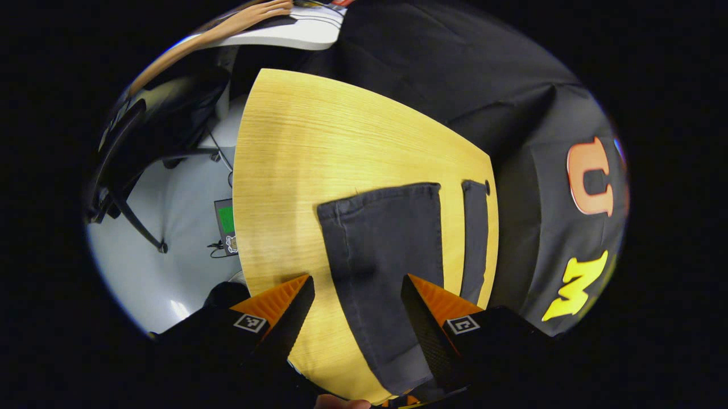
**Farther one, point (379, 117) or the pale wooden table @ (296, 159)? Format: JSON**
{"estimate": "point (379, 117)"}

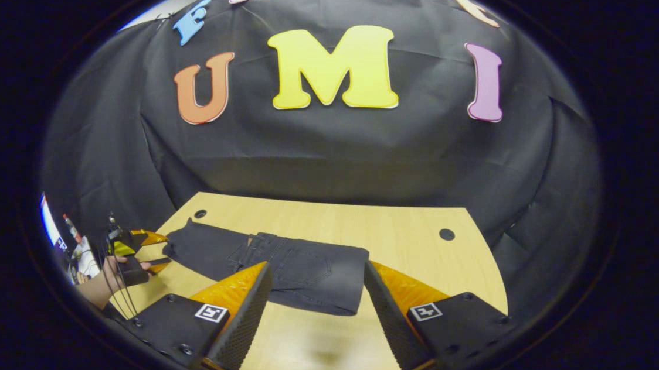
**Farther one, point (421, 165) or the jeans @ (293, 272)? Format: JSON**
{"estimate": "point (421, 165)"}

